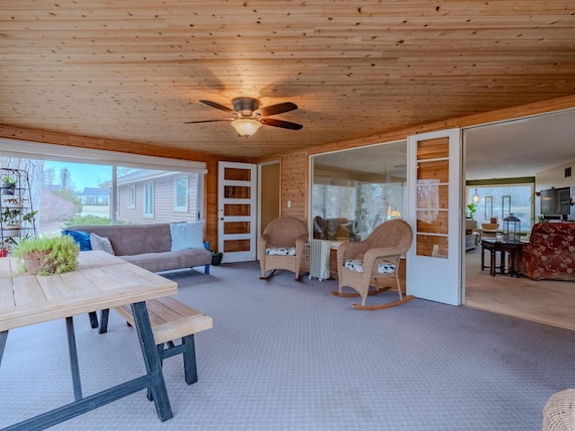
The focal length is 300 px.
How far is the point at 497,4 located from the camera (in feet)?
5.34

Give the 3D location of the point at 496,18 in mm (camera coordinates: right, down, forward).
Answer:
(1245, -1170, 1746)

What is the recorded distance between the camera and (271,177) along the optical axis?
7335mm

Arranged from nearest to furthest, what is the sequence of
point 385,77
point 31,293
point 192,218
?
point 31,293
point 385,77
point 192,218

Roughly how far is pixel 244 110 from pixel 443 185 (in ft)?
8.58

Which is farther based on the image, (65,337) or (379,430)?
(65,337)

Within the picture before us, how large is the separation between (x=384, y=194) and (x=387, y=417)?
3604mm

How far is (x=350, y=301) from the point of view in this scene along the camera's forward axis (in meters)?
3.71

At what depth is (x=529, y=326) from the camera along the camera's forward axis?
114 inches

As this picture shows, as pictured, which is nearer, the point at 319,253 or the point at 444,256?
the point at 444,256

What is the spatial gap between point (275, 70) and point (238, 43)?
443 mm

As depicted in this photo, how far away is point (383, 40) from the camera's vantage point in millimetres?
1990

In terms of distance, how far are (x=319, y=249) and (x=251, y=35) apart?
11.4 feet

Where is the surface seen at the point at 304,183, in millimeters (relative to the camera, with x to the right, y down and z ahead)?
(325, -595, 5622)

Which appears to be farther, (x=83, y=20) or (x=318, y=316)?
(x=318, y=316)

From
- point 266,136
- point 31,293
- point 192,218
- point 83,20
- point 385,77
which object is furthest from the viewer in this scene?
point 192,218

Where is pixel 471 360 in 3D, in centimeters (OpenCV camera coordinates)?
(141, 111, 225)

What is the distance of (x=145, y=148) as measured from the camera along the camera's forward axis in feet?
17.6

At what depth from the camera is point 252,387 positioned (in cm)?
194

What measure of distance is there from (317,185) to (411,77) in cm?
315

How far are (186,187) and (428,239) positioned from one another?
464cm

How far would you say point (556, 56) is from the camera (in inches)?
84.4

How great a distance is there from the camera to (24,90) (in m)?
2.97
